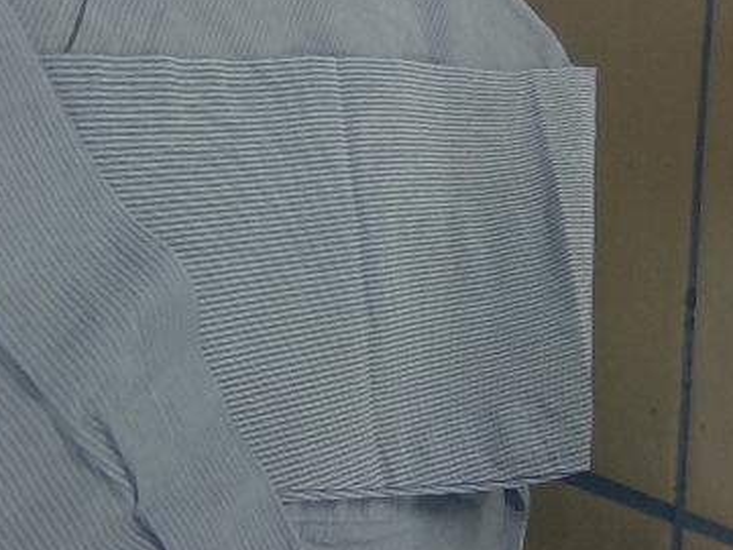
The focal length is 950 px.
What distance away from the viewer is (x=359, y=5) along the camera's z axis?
1.356ft

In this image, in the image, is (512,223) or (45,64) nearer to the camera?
(45,64)

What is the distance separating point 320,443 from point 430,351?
0.073 meters

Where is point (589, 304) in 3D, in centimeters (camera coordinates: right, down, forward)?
(10.4, 1.3, 45.9)

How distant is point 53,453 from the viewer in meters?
0.280

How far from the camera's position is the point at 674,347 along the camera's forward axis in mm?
584

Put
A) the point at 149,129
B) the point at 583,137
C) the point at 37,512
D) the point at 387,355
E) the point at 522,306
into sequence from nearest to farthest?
1. the point at 37,512
2. the point at 149,129
3. the point at 387,355
4. the point at 522,306
5. the point at 583,137

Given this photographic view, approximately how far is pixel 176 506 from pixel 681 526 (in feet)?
1.161

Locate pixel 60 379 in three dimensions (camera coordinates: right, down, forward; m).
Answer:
(-0.093, 0.032, 0.281)

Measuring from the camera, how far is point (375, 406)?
390 millimetres

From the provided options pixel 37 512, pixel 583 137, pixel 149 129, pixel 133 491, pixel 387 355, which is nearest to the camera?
pixel 37 512

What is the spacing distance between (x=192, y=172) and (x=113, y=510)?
12.1 centimetres

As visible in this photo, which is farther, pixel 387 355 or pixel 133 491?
pixel 387 355

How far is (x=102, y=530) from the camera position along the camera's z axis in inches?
11.64

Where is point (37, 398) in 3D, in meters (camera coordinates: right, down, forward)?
(-0.098, 0.037, 0.278)

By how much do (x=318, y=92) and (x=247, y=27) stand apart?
0.040m

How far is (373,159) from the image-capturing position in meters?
0.404

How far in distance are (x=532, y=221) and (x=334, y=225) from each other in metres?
0.122

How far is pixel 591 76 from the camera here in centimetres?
52.8

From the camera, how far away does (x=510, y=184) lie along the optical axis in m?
0.466

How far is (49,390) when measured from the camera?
27.9 cm

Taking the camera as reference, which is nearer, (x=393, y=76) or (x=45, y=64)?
(x=45, y=64)

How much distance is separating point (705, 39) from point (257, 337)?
17.52 inches
